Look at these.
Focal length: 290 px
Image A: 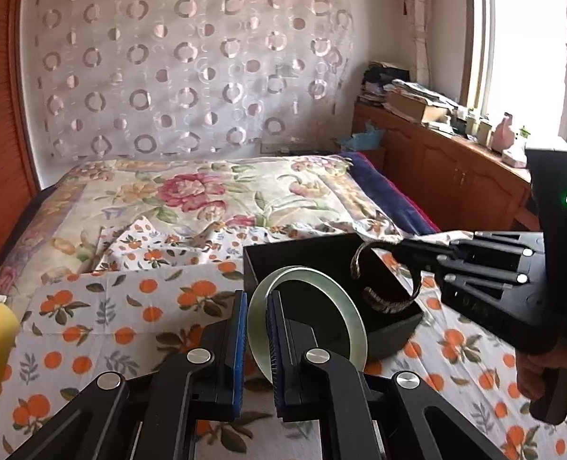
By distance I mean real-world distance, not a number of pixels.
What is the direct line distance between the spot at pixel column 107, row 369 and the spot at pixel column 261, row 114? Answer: 2.03 m
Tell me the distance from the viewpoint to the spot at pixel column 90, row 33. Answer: 1.26 m
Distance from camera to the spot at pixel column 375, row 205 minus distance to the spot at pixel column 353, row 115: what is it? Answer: -1.08 m
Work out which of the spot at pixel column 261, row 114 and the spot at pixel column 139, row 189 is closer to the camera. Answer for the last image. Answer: The spot at pixel column 139, row 189
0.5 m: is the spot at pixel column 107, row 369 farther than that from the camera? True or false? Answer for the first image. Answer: False
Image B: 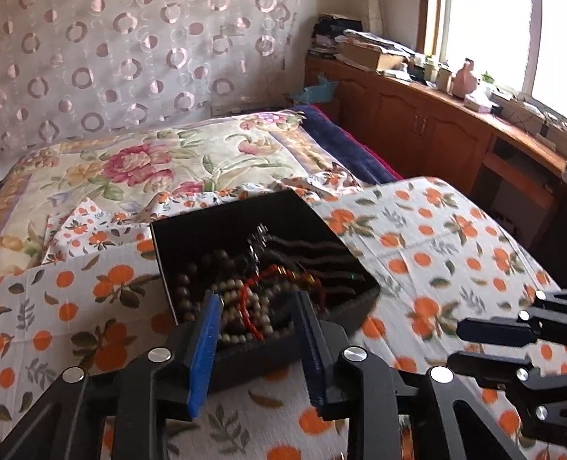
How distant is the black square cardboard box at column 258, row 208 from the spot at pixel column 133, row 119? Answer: 1.90 m
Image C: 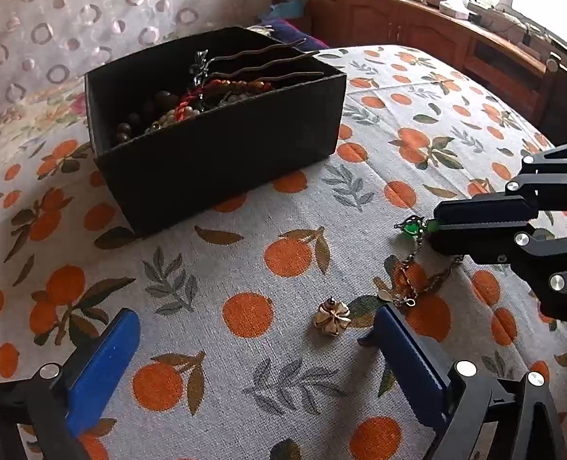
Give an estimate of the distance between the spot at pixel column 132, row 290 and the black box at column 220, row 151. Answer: 0.08 m
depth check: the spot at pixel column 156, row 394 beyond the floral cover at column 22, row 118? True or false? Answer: False
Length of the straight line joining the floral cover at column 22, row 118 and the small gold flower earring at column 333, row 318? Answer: 1.25 m
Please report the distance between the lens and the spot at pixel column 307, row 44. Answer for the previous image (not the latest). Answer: 1.90 m
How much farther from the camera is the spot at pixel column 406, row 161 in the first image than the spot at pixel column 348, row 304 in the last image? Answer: 1.61 m
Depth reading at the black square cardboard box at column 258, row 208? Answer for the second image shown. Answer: 0.25 m
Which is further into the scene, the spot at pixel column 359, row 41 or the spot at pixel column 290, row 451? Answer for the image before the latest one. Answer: The spot at pixel column 359, row 41
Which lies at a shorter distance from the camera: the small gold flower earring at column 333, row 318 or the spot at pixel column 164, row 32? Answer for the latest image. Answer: The small gold flower earring at column 333, row 318
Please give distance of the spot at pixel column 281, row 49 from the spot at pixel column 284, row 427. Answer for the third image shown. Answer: 0.20 m
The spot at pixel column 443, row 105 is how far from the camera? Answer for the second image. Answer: 1.16 m
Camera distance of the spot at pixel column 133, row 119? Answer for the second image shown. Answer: 1.69 m
